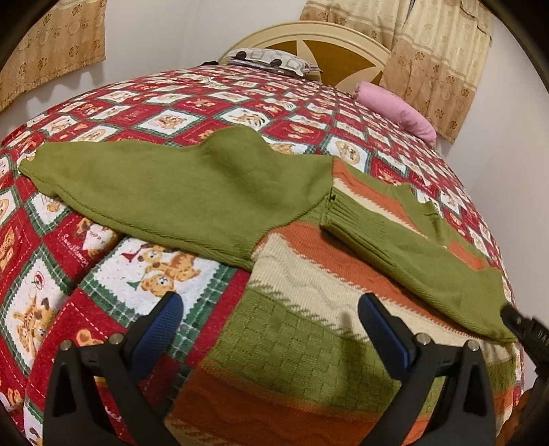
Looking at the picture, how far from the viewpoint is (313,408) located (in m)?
0.073

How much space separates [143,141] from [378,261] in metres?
0.276

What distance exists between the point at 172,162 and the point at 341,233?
0.553 feet

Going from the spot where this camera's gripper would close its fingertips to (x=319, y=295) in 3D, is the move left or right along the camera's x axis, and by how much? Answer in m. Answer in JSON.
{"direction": "right", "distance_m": 0.031}

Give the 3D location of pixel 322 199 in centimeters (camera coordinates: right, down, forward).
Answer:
(5.0, -3.2, 18.8)

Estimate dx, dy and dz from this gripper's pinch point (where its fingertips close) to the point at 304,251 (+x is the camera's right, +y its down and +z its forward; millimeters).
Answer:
(25, -23, 6)

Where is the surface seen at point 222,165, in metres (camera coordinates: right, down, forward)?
(-0.042, -0.062, 0.181)

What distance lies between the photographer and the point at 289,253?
0.416 feet

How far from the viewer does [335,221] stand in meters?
0.153

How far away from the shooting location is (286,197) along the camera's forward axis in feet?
0.568

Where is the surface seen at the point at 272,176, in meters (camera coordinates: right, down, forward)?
(0.004, -0.052, 0.185)

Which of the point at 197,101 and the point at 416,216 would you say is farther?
the point at 197,101

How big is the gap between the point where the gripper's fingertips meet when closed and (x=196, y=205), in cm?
8.1

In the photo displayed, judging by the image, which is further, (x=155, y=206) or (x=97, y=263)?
(x=155, y=206)

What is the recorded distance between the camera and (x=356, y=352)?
99 millimetres

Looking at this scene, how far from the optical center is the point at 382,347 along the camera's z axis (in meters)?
0.071

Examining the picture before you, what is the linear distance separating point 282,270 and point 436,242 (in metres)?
0.235

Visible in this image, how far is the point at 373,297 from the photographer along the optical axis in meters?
0.092

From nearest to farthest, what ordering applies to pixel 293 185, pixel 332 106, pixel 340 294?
pixel 340 294
pixel 293 185
pixel 332 106

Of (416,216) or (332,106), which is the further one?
(332,106)

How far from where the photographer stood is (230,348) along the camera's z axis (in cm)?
8.4

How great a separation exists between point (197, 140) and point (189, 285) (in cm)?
19.6

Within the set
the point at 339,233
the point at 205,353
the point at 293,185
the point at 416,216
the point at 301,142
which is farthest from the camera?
the point at 301,142

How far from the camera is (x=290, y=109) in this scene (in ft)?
1.365

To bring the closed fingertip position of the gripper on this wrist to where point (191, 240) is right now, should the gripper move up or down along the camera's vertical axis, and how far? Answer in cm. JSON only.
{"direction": "up", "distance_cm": 3.0}

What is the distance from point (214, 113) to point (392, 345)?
1.204ft

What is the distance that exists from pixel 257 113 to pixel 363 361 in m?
0.390
